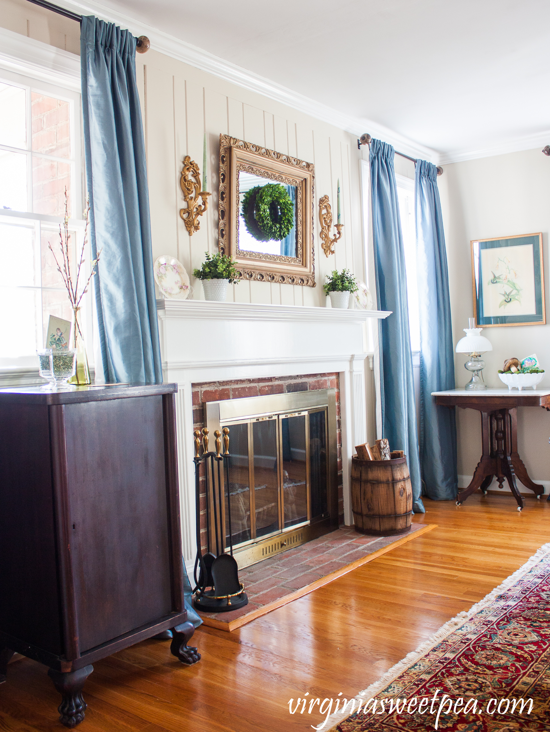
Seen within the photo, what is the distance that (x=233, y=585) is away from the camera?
9.32 ft

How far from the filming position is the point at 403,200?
17.0 feet

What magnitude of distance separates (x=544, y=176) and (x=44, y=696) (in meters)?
4.76

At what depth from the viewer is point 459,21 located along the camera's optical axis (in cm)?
311

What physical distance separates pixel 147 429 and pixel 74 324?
63 cm

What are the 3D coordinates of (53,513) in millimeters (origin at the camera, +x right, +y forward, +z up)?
(-684, 1977, -456)

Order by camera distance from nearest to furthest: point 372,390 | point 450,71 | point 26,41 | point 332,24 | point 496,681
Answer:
1. point 496,681
2. point 26,41
3. point 332,24
4. point 450,71
5. point 372,390

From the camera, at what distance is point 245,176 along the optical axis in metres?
3.51

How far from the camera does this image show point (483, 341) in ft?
16.3

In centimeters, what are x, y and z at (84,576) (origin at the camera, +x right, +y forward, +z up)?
(-60, 204, -67)

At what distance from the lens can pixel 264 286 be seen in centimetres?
363

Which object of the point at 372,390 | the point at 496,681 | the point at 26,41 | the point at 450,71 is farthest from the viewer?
the point at 372,390

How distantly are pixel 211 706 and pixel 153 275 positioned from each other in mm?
1713

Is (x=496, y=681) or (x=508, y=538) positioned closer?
(x=496, y=681)

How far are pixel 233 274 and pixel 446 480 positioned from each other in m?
2.73

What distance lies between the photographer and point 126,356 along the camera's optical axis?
8.81 feet

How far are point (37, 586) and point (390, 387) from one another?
294cm

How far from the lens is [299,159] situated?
12.8 ft

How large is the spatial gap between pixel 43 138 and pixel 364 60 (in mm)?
1814

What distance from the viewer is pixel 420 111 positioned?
14.1 feet

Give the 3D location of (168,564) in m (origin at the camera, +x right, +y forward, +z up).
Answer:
(-0.39, 2.33, -0.72)

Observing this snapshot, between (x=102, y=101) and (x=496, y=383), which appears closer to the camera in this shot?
(x=102, y=101)
